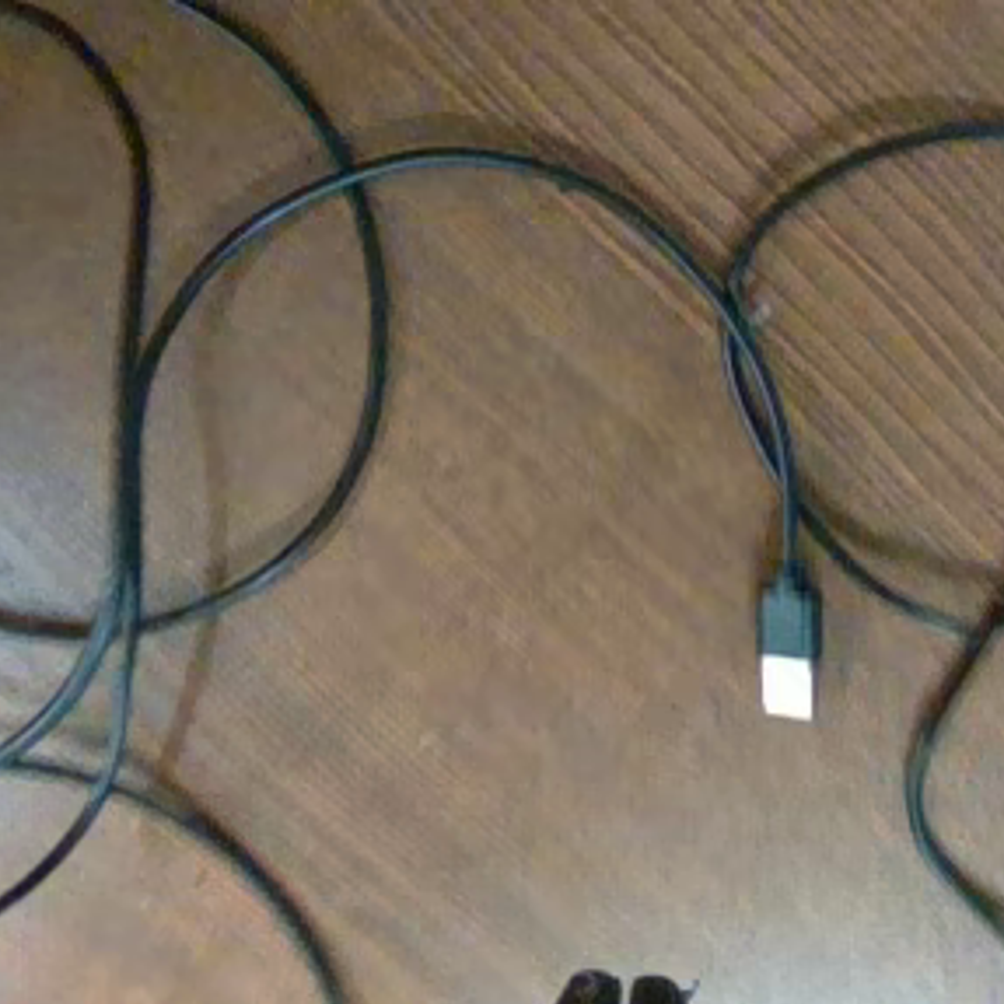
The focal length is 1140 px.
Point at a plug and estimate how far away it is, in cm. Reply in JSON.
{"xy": [788, 599], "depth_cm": 25.5}
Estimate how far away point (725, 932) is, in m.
0.282
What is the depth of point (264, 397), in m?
0.256
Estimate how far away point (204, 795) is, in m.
0.279
